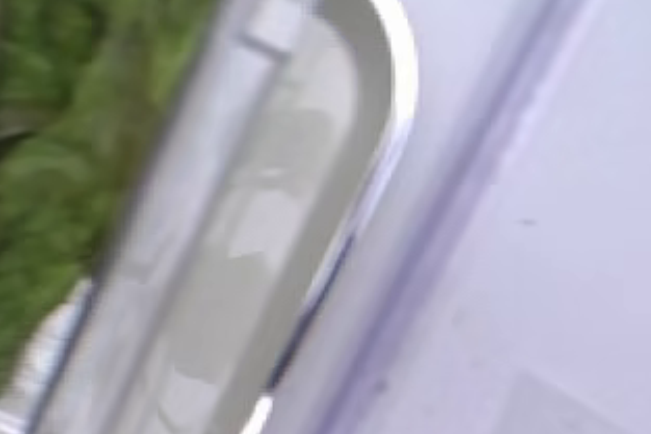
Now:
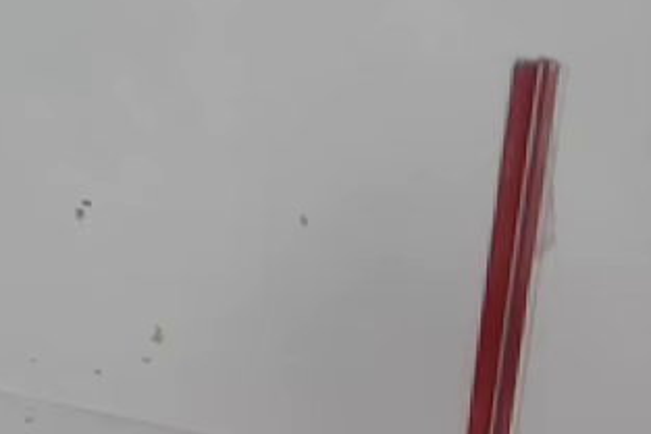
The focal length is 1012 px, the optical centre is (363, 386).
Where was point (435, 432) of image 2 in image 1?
out of view
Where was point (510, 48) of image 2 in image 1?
out of view
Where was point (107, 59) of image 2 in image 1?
out of view
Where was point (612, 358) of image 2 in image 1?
out of view
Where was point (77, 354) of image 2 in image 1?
[649, 382]
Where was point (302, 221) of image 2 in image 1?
out of view
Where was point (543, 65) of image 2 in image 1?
out of view
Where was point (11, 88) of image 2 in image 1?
out of view
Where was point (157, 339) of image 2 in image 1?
out of view
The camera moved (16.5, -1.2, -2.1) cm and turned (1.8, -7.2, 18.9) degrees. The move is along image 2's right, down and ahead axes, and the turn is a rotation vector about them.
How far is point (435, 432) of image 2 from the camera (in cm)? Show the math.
Match in image 1: out of view, so can't triangulate
Depth ≈ 25.4 cm
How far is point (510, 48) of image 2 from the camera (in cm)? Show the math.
Match in image 1: out of view, so can't triangulate
Depth ≈ 23.3 cm
